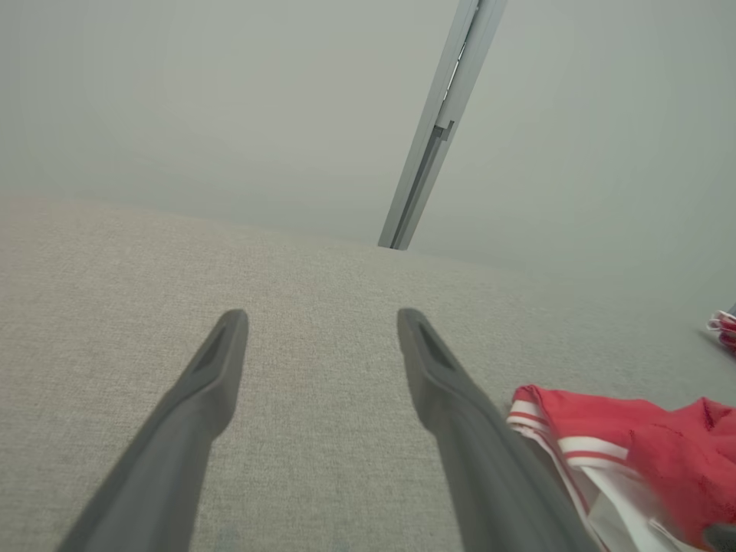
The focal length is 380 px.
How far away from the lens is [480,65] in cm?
62.9

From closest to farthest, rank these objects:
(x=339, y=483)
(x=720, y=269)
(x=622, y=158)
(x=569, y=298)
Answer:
(x=339, y=483) → (x=569, y=298) → (x=622, y=158) → (x=720, y=269)

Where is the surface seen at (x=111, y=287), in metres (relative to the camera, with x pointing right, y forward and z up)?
(-0.187, 0.255, -0.009)

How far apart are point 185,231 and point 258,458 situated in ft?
0.852

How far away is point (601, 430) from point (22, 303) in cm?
36.3

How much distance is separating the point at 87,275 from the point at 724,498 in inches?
15.31

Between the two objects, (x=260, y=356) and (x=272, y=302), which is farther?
(x=272, y=302)

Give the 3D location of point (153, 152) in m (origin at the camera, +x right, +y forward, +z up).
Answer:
(-0.361, 0.595, 0.208)

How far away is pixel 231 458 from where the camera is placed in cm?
17.8

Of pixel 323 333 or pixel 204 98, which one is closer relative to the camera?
pixel 323 333

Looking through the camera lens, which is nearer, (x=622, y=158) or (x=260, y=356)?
(x=260, y=356)

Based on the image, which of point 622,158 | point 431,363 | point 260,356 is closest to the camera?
point 431,363

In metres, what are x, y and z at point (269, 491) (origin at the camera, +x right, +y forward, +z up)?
(-0.045, 0.171, -0.100)

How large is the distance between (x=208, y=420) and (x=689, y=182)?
3.387 feet

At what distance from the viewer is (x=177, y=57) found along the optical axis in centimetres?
52.9

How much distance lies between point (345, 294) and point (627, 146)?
2.328ft

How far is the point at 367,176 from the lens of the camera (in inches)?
27.34

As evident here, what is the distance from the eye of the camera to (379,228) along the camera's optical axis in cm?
76.0

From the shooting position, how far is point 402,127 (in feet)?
2.162

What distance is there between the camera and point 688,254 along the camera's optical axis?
91.6cm

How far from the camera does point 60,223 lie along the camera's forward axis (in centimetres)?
31.5

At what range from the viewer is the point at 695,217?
2.829 ft

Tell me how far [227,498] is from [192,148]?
0.591 meters
